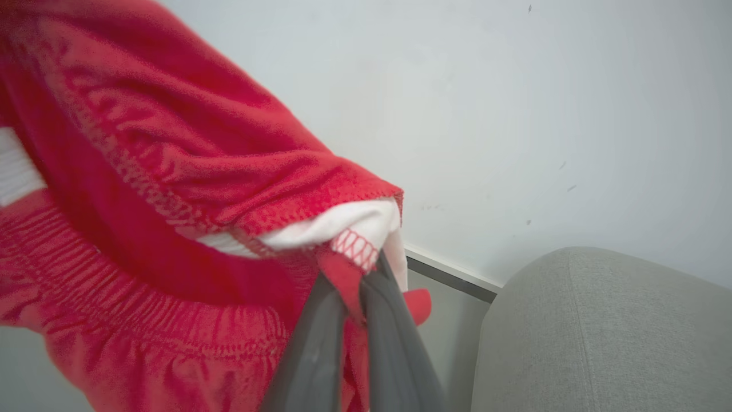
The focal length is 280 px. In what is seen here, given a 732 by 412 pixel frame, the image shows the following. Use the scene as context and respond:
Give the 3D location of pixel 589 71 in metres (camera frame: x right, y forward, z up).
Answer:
(0.333, 0.392, 0.232)

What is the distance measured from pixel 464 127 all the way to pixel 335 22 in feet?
1.059

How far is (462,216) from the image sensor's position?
60.8 centimetres

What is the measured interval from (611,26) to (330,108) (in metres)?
0.502

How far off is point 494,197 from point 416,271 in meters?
0.285

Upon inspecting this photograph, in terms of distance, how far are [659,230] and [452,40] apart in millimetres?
475

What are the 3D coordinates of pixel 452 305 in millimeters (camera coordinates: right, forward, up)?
(213, 677, -187)

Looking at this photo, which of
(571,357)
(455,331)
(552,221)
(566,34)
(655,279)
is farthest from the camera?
(455,331)

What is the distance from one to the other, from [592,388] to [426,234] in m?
0.452

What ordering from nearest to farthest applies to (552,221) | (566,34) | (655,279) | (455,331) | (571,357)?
(571,357) < (655,279) < (566,34) < (552,221) < (455,331)

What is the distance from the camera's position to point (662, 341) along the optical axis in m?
0.257

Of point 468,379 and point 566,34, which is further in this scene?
point 468,379

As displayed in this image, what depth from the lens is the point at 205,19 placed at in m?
0.668

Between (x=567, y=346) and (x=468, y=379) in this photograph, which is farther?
(x=468, y=379)

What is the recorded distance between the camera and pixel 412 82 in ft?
1.713

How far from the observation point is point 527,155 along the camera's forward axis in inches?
19.25

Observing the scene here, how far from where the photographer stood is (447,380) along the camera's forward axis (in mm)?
535

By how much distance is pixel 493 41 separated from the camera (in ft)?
1.416

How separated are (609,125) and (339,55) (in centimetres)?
49.6

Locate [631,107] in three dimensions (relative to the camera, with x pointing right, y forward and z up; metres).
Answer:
(0.395, 0.388, 0.179)

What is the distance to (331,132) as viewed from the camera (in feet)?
2.171

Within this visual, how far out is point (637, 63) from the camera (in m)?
0.361
